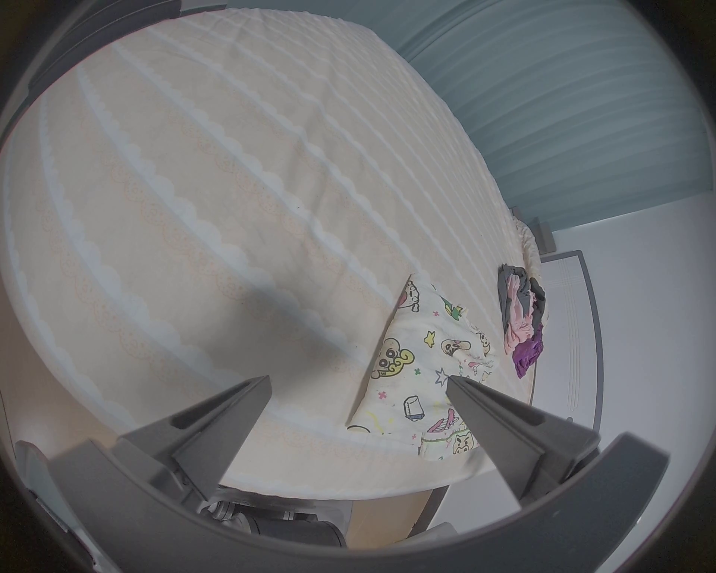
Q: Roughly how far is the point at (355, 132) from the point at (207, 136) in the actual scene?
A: Estimated: 20.5 cm.
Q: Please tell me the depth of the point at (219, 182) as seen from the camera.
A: That's 13.2 cm.
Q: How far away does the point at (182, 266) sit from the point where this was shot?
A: Depth: 11.0 cm.
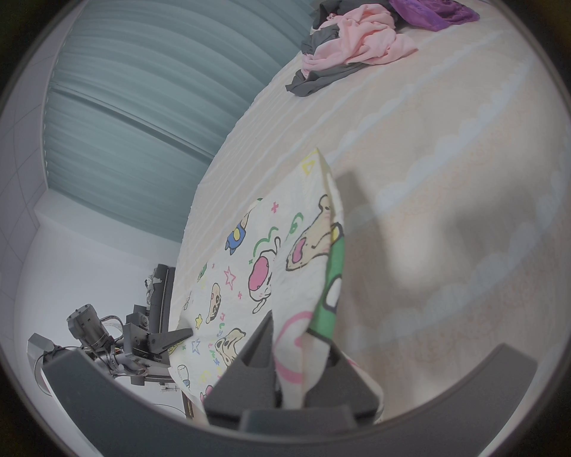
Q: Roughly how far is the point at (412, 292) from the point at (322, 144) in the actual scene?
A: Estimated: 16.8 cm.
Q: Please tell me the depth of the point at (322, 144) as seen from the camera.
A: That's 16.3 cm.
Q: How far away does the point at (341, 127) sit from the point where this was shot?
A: Depth: 14.9 cm.
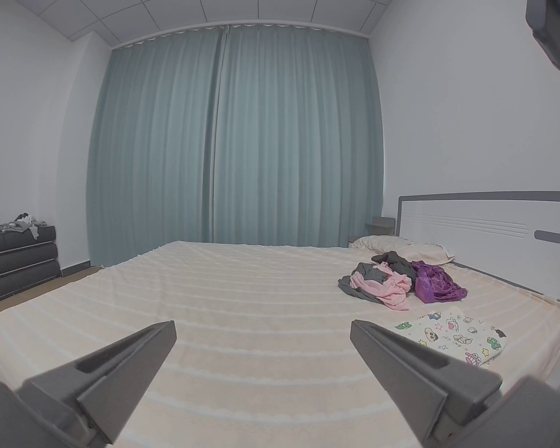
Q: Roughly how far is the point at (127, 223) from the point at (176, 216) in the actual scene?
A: Estimated: 59.0 cm.
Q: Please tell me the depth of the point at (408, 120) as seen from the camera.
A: That's 141.7 cm.
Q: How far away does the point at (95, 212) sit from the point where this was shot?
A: Depth: 157.7 cm.
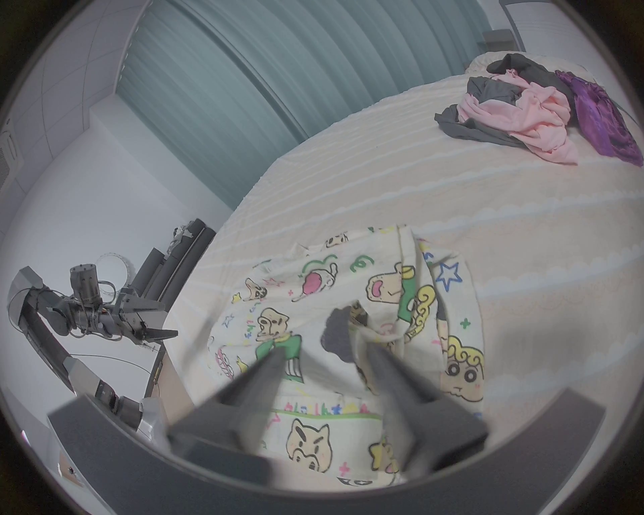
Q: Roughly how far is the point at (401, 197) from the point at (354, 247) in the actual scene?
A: Estimated: 13.2 cm.
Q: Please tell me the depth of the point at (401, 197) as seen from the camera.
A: That's 21.9 cm.
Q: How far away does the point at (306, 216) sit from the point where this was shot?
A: Depth: 34.6 cm.
